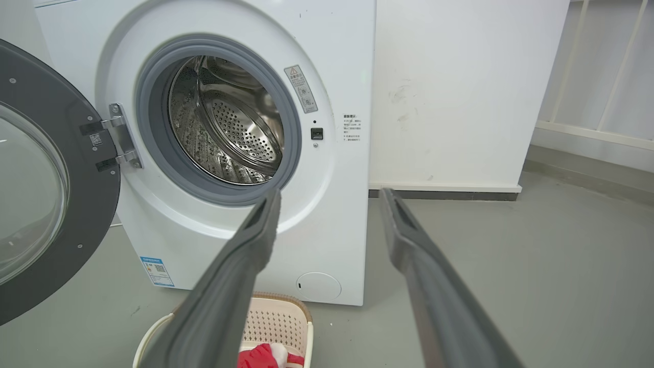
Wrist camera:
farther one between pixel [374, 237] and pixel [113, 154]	Pixel [374, 237]
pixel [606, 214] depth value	95.0 centimetres
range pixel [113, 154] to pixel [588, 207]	160.5 centimetres
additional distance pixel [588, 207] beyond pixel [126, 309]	30.8 centimetres
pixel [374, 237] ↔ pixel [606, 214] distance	94.7 centimetres
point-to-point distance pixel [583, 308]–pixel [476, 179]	55.6 centimetres
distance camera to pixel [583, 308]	61.7 centimetres
